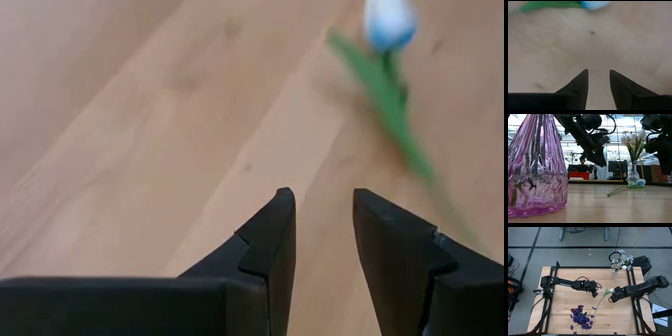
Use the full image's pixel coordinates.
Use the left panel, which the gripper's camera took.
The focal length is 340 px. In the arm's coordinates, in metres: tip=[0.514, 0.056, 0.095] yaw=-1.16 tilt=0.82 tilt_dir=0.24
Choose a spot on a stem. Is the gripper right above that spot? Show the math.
Stem: at (403, 124)
Going straight down, the gripper lands at: (280, 254)
Gap right in the picture ≈ 0.082 m
Gap up in the picture ≈ 0.085 m
Picture right, in the arm's axes = (cos(yaw), sin(yaw)) = (cos(-1.16), sin(-1.16)) = (0.399, -0.917)
Picture up, in the arm's axes = (-sin(yaw), cos(yaw)) = (0.917, 0.399)
Move = gap right × picture right + gap up × picture up = 0.082 × (0.399, -0.917) + 0.085 × (0.917, 0.399) = (0.111, -0.041) m
Target = tip + move = (0.514, 0.056) + (0.111, -0.041) = (0.625, 0.015) m
Length of the move = √(0.111² + (-0.041)²) = 0.118 m
Lined up (within 0.02 m)? 0.118 ≥ 0.02, so no
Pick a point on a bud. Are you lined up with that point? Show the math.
Bud: at (388, 14)
Going straight down, the gripper lands at: (280, 254)
Gap right in the picture ≈ 0.063 m
Gap up in the picture ≈ 0.147 m
Picture right, in the arm's axes = (cos(yaw), sin(yaw)) = (cos(-1.16), sin(-1.16)) = (0.399, -0.917)
Picture up, in the arm's axes = (-sin(yaw), cos(yaw)) = (0.917, 0.399)
Move = gap right × picture right + gap up × picture up = 0.063 × (0.399, -0.917) + 0.147 × (0.917, 0.399) = (0.160, 0.001) m
Target = tip + move = (0.514, 0.056) + (0.160, 0.001) = (0.674, 0.057) m
Length of the move = √(0.160² + 0.001²) = 0.160 m
Lined up (within 0.02 m)? 0.160 ≥ 0.02, so no
